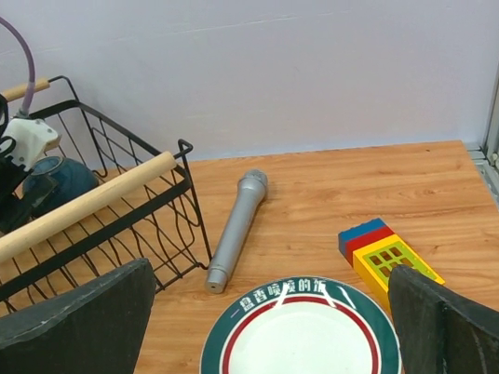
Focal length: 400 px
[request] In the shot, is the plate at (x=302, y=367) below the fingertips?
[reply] Yes.
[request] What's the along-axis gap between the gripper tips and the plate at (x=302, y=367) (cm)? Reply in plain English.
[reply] The plate at (x=302, y=367): 6.5 centimetres.
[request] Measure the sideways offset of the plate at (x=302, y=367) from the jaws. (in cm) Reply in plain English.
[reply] 2.3 centimetres right or so.
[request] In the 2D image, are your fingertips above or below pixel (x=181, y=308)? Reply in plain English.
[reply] In the 2D image, the fingertips are above pixel (x=181, y=308).
